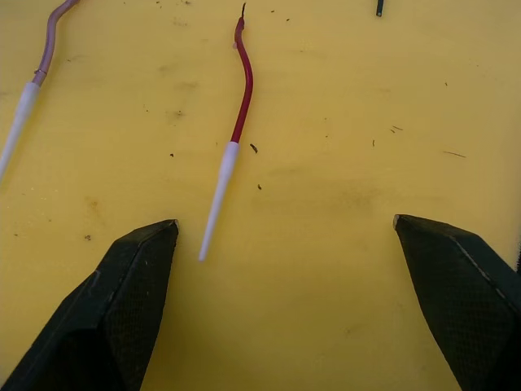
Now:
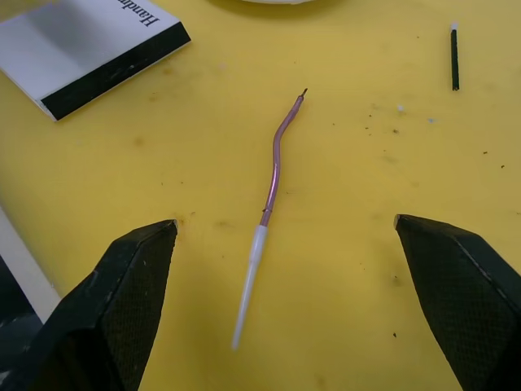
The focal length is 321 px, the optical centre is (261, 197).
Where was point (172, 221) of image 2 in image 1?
on the gripper
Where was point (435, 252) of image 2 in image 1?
on the gripper
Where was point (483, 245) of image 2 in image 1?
on the gripper
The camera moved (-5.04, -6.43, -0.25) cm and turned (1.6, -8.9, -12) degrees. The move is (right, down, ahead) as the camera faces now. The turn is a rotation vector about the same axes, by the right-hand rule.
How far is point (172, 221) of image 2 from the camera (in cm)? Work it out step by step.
Match in image 1: it moves with the camera, so can't triangulate
Depth by eye ≈ 9.8 cm
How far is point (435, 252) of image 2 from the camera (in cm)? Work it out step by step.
Match in image 1: it moves with the camera, so can't triangulate
Depth by eye ≈ 8.2 cm
